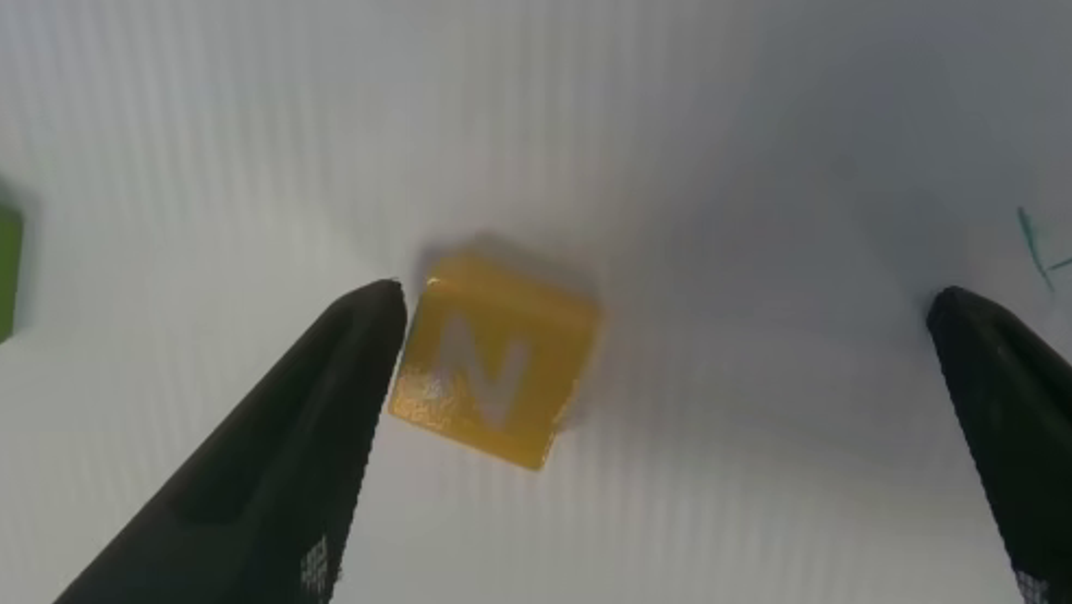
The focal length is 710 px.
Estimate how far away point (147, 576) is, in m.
0.070
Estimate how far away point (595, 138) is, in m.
0.121
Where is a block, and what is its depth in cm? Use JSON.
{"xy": [500, 343], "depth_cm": 11.7}
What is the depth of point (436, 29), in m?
0.117
